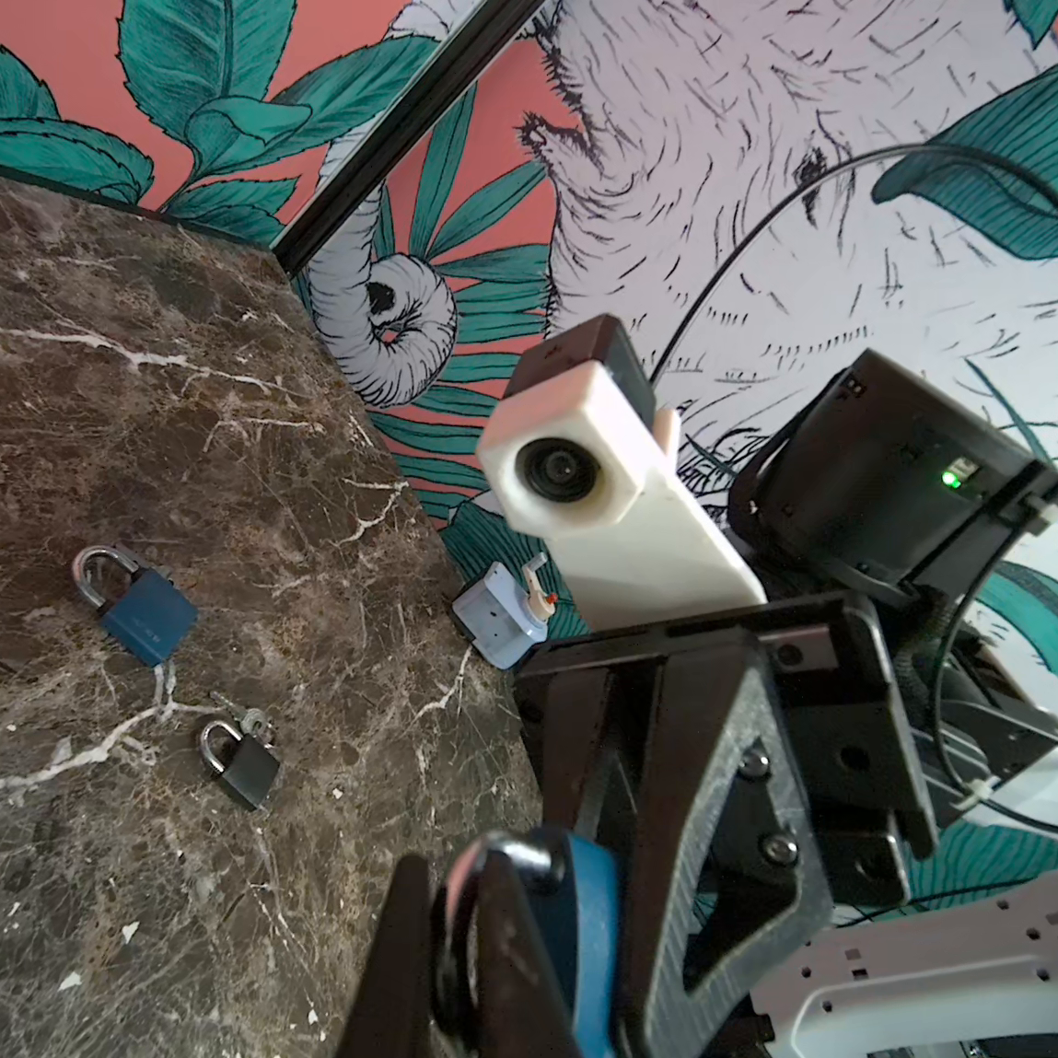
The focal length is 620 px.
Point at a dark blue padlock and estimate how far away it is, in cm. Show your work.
Position in the image: (147, 619)
Endpoints: (78, 553), (178, 642)
Size in the image = sqrt((178 - 78)^2 + (642 - 553)^2) = 134 px
True size: about 7.3 cm
Depth = focal length * true size / size in the image = 620 * 7.3 / 134 = 33.8 cm
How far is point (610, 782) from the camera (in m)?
0.149
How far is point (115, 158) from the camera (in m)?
0.543
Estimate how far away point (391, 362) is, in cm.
77.6
